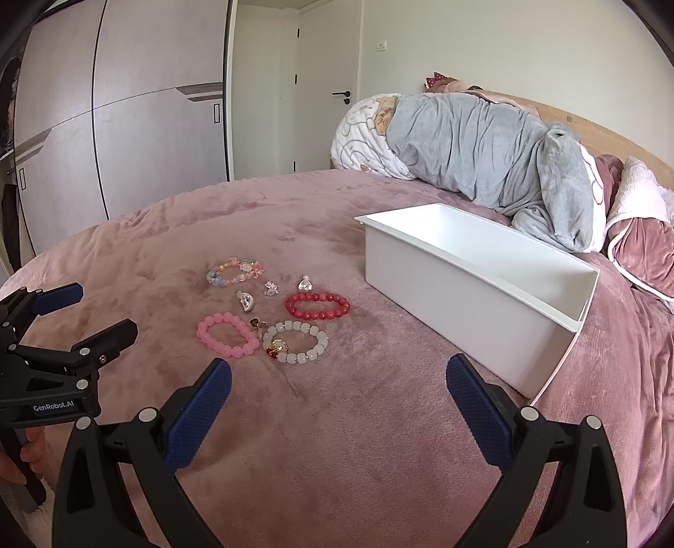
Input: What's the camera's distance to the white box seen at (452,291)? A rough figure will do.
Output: 0.24 m
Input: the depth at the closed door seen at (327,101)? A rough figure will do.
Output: 1.94 m
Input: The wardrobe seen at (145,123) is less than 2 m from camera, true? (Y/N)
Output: Y
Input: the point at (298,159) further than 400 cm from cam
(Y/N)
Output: N
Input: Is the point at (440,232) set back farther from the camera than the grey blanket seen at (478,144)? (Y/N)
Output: N
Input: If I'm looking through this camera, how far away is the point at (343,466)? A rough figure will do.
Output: 0.15 m
